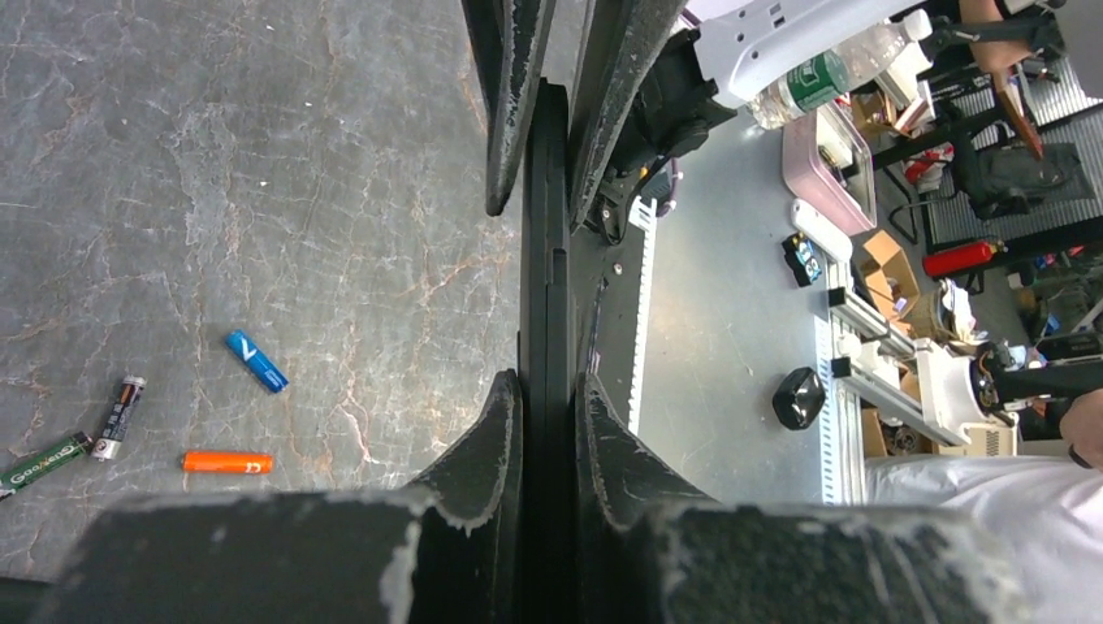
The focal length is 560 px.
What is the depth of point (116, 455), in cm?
28.2
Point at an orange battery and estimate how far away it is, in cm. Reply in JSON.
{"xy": [200, 460], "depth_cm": 29.7}
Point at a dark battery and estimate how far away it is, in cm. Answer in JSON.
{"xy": [108, 442], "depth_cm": 27.4}
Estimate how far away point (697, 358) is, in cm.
60.8
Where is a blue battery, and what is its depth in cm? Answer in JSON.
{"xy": [239, 343], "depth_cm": 32.2}
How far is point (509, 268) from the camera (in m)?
0.472
